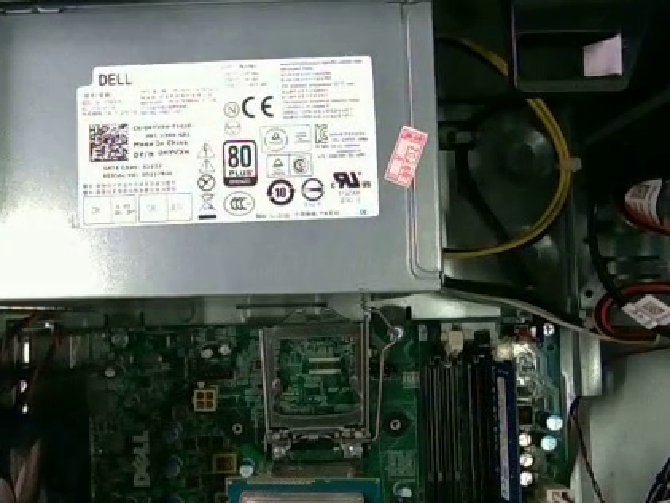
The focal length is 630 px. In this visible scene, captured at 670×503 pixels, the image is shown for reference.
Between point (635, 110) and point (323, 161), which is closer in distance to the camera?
point (323, 161)

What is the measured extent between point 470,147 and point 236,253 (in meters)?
0.196

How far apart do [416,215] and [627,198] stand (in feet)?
0.458

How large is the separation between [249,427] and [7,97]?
0.187 metres

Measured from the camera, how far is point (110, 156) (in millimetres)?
160

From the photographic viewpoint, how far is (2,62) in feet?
0.524

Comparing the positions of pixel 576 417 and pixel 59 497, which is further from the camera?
pixel 576 417

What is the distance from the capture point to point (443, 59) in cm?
26.0

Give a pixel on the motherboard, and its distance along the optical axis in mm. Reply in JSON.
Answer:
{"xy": [174, 440], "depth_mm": 286}

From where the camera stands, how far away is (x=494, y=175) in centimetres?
32.8

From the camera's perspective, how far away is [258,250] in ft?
0.530

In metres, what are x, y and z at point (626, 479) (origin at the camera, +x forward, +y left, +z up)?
(0.323, -0.144, -0.114)

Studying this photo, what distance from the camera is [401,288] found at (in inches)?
6.45

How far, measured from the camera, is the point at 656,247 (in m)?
0.324

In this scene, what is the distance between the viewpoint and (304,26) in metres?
0.168

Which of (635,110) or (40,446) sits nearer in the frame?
(40,446)

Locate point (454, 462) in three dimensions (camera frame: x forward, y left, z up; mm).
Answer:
(295, -55, -98)

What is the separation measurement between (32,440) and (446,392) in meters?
0.182
